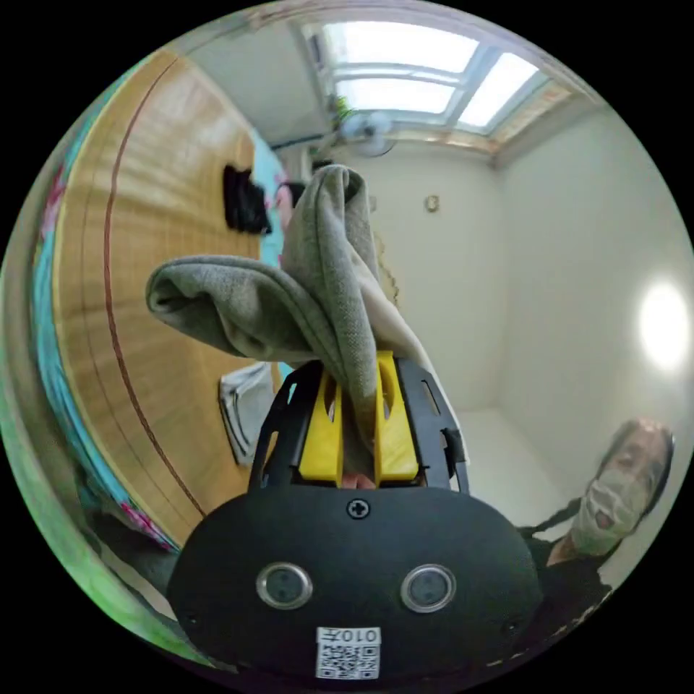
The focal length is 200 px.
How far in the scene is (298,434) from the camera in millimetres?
73

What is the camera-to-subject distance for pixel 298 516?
0.044m

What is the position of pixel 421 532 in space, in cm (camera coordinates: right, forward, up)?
(1.9, 4.0, -4.7)

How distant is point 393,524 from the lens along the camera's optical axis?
4.3 cm

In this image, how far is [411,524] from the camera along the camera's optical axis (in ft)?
0.138

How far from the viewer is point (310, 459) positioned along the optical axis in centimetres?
6.6

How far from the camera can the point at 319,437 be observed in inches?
2.88

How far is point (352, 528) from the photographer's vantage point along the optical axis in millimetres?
42

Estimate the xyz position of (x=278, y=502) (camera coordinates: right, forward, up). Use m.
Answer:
(-0.021, 0.047, -0.042)

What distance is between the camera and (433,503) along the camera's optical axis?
0.046 meters

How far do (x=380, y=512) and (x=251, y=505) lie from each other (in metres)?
0.037

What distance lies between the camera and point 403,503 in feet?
0.154

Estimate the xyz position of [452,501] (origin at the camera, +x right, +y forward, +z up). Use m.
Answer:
(0.030, 0.046, -0.043)
